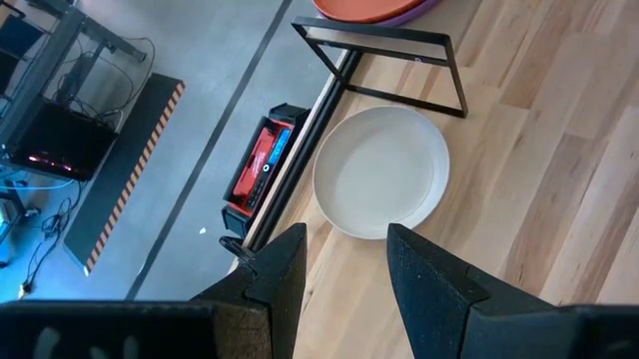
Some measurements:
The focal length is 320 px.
### I wonder if the surface at (270, 179) is further away from the camera than the surface at (196, 56).
No

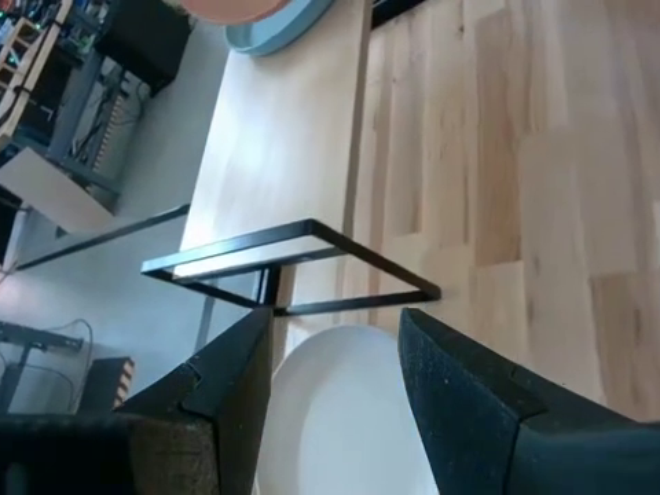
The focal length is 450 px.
### I wonder if the cream plate located at (348, 411) is further away from the camera than the surface at (26, 83).
No

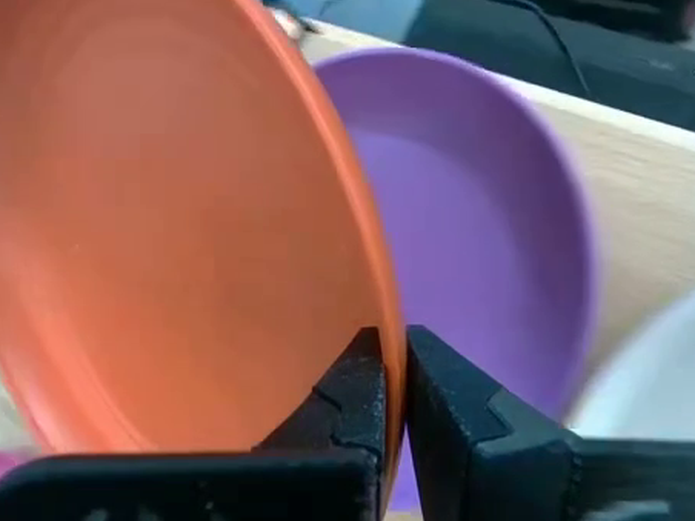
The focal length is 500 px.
### I wonder if the surface at (388, 392) is further away from the camera than the surface at (477, 507).
Yes

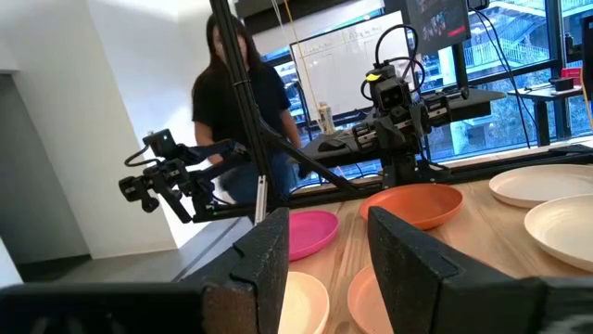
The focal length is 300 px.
### I wonder if the surface at (543, 164) is further away from the camera than the surface at (558, 19).
No

